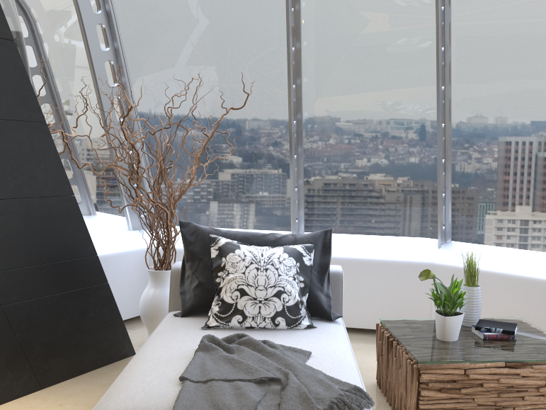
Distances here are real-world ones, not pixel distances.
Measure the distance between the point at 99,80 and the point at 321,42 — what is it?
1853 millimetres

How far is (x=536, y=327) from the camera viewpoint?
150 inches

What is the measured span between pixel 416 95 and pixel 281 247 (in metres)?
1.99

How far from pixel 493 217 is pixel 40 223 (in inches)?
134

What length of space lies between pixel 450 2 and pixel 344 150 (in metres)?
1.44

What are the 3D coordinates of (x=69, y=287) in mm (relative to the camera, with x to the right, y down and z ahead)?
(-1265, 511, 3971)

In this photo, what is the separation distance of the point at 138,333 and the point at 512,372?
2.99m

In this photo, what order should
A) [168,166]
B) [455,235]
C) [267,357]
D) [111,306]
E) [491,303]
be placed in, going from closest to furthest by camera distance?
[267,357], [111,306], [491,303], [455,235], [168,166]

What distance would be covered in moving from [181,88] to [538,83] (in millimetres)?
2864

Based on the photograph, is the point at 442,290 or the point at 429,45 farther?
the point at 429,45

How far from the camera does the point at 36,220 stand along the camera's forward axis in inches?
147

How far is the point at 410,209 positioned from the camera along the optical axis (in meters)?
5.39

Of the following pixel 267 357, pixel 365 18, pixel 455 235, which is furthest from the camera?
pixel 455 235

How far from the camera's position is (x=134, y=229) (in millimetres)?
5730

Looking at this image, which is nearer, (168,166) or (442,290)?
(442,290)

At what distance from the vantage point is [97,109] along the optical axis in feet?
17.4

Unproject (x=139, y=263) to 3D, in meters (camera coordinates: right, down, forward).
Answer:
(-1.12, 0.49, 5.36)

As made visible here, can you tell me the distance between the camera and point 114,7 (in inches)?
208

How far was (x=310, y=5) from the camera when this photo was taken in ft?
16.2

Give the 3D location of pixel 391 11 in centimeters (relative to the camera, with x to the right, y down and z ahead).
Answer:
(92, -150, 484)

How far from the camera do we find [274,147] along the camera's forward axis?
544 centimetres

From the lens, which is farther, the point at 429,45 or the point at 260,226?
the point at 260,226

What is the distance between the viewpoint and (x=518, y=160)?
4.73 meters
